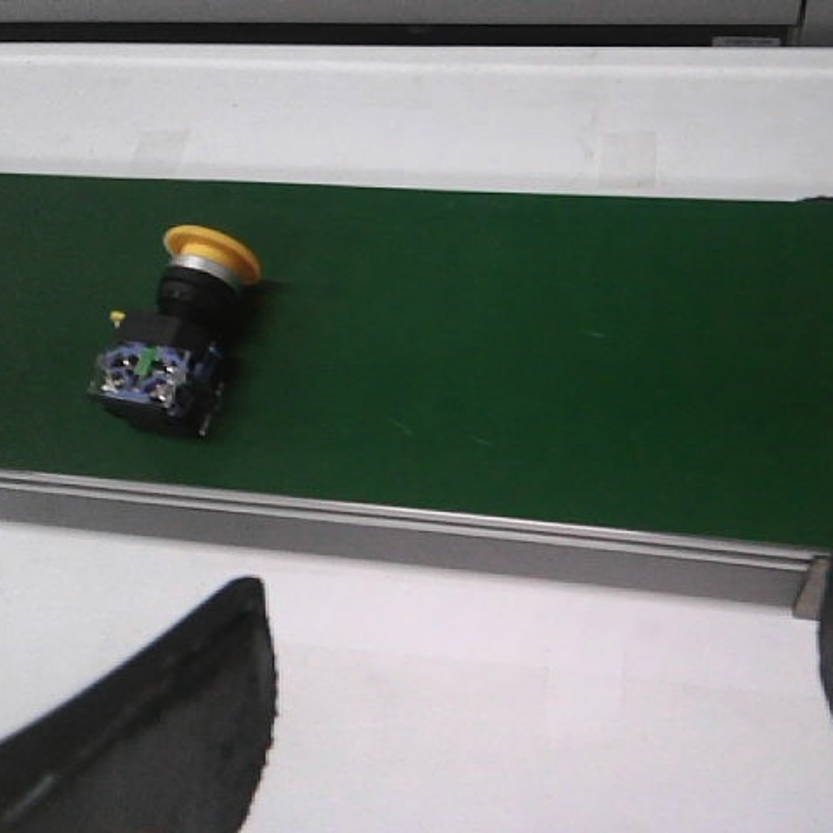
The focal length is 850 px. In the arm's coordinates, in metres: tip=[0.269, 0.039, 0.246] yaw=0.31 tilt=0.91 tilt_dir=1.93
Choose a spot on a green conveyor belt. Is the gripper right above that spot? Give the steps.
Green conveyor belt: at (818, 373)
Spot straight below the gripper: (603, 817)
Offset right in the image ≈ 0.089 m
Offset up in the image ≈ 0.139 m
Image right, in the arm's axes = (cos(yaw), sin(yaw)) = (cos(0.31), sin(0.31)) = (0.952, 0.305)
Image up, in the arm's axes = (-sin(yaw), cos(yaw)) = (-0.305, 0.952)
Move = offset right · image right + offset up · image up = 0.089 · (0.952, 0.305) + 0.139 · (-0.305, 0.952) = (0.042, 0.159) m
Goal = tip + move = (0.269, 0.039) + (0.042, 0.159) = (0.311, 0.198) m
Distance to move = √(0.042² + 0.159²) = 0.164 m
Lined up (within 0.02 m)? 0.164 ≥ 0.02, so no
